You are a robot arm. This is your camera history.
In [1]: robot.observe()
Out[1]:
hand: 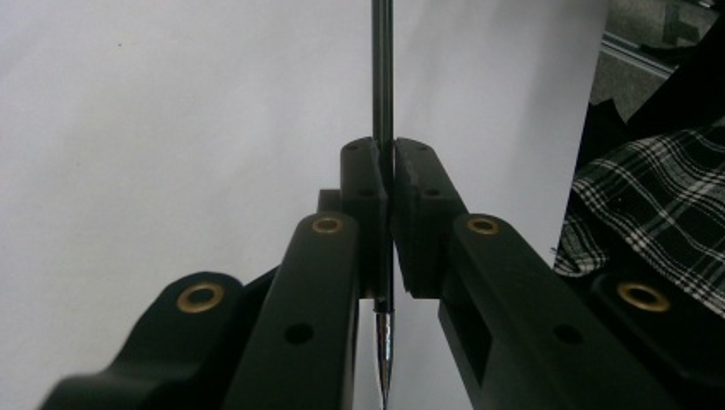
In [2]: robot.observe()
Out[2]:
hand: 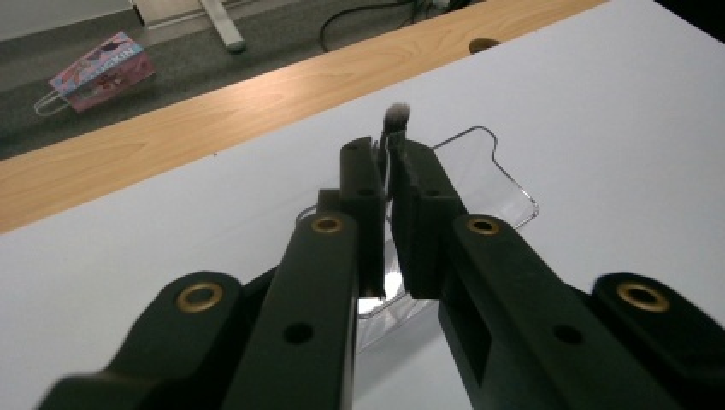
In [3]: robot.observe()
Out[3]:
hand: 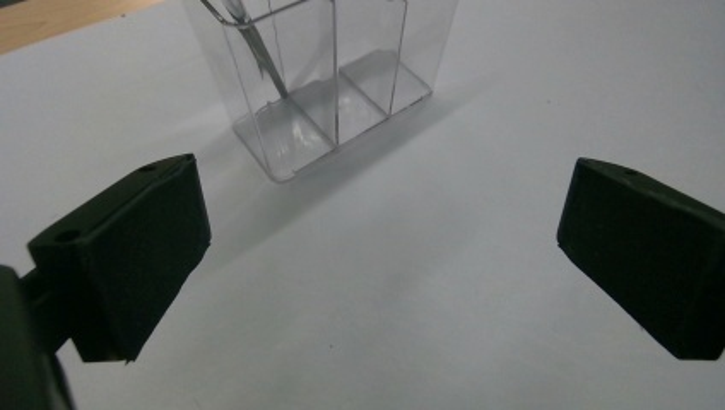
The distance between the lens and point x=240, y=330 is 174 mm.
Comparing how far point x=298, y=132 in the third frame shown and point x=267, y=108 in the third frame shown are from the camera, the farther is point x=298, y=132 in the third frame shown.
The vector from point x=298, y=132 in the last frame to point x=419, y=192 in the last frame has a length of 77 mm.
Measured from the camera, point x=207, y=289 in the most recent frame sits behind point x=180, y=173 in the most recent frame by 103 mm.
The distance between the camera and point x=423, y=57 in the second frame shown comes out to 443 mm.
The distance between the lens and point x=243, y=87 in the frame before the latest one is 399 mm.
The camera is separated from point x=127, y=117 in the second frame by 1165 mm.
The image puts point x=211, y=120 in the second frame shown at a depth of 373 mm.
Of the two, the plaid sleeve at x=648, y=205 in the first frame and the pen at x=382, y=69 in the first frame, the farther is the plaid sleeve.
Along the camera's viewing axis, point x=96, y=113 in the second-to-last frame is 1157 mm out.
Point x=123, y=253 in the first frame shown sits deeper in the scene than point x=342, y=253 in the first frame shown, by 86 mm.
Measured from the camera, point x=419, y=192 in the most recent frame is 216 mm away.
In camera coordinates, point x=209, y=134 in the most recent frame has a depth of 232 mm.
